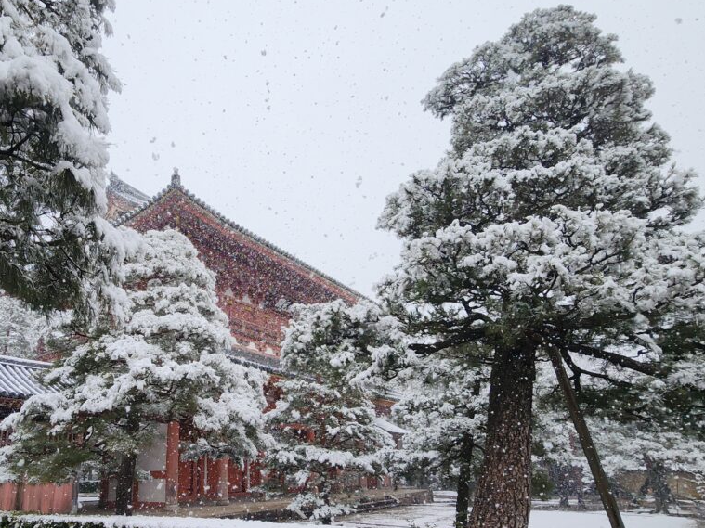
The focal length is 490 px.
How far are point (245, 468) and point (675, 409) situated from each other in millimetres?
11294

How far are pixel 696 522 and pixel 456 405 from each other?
896 cm

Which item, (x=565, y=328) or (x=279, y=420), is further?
(x=279, y=420)

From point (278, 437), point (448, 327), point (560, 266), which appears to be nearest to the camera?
point (560, 266)

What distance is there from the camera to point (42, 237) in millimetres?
3754

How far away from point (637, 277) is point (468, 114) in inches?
146

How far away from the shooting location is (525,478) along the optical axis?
250 inches

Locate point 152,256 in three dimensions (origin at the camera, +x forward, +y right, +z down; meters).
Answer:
(8.94, -3.89, -0.13)

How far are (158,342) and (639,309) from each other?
694 cm

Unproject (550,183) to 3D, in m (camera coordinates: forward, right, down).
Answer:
(6.86, 2.38, -0.95)

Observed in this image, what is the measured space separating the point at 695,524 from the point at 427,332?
1158cm

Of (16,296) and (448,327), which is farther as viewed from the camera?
(448,327)

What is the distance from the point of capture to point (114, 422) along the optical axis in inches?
296

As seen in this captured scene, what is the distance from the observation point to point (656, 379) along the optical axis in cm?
679

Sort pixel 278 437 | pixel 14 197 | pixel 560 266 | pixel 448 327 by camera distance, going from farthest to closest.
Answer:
pixel 278 437 → pixel 448 327 → pixel 560 266 → pixel 14 197

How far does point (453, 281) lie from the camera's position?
5.89 meters

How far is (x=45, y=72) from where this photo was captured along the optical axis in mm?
2777

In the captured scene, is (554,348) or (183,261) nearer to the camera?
(554,348)

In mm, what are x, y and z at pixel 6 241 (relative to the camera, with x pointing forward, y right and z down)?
(3720, -2930, -193)

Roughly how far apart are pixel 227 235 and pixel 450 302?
412 inches

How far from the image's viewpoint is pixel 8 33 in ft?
9.84

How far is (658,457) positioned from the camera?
19614 mm

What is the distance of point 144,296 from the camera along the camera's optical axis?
28.2 ft
